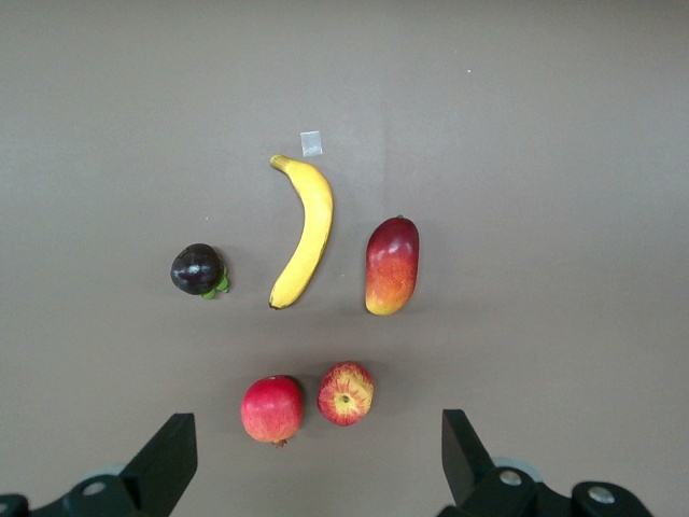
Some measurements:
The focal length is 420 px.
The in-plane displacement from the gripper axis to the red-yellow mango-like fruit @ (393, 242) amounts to 2.5 in right and 2.3 in up.
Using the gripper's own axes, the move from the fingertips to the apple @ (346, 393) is 0.3 in right, 4.8 in down and 12.7 in forward.
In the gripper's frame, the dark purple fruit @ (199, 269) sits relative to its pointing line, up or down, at 1.0 in up.
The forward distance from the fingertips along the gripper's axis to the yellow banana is 13.8 in.
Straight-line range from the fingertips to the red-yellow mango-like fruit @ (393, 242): 13.2 in.
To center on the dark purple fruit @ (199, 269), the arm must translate left.
